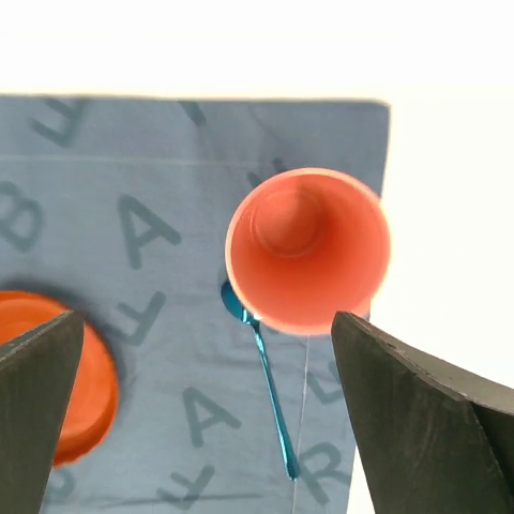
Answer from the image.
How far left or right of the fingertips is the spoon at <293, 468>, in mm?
The left/right displacement of the spoon at <293, 468> relative to the tool tip is 76 millimetres right.
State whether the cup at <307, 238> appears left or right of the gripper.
For alignment with the cup at <307, 238>, the direction of travel is right.
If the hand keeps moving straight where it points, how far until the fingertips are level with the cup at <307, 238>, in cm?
The approach-axis offset between the TCP and the cup at <307, 238> is 15.2 centimetres.
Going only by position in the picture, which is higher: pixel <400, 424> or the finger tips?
In the picture, the finger tips appear higher than pixel <400, 424>.
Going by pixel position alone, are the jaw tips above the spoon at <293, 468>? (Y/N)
Y.
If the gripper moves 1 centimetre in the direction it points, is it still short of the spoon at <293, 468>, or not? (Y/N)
Y
